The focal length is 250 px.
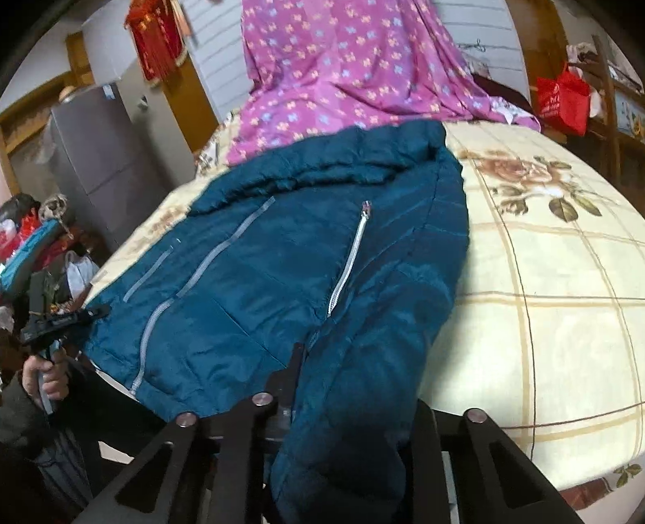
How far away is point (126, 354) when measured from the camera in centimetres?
18.4

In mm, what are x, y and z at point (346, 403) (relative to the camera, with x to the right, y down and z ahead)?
(7, 42, 67)

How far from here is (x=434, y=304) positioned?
4.18 inches

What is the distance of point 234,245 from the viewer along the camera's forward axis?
0.28m

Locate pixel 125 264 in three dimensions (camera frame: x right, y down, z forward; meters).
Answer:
(-0.547, -0.010, 0.545)

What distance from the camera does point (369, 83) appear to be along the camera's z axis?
889mm

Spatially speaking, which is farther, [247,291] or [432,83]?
[432,83]

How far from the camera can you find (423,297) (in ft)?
0.35

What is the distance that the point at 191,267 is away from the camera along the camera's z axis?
274 mm

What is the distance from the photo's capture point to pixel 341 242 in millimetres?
225

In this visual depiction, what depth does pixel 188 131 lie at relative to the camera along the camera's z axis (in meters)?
1.44

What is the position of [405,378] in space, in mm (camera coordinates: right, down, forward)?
(28, 39, 76)

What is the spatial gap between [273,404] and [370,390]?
0.106 feet

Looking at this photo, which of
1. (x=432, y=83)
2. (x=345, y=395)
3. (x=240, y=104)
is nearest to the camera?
(x=345, y=395)

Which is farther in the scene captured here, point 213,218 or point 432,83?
point 432,83

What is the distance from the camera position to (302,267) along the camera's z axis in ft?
0.69

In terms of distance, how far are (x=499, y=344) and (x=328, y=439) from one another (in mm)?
134

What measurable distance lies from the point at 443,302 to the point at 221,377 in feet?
0.49

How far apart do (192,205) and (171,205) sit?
1.542 feet

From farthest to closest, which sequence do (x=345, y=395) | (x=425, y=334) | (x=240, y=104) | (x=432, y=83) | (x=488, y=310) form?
(x=240, y=104) → (x=432, y=83) → (x=488, y=310) → (x=425, y=334) → (x=345, y=395)

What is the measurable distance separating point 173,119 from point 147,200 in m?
0.63

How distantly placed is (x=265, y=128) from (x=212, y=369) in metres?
1.00

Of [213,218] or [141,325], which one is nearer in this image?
[141,325]
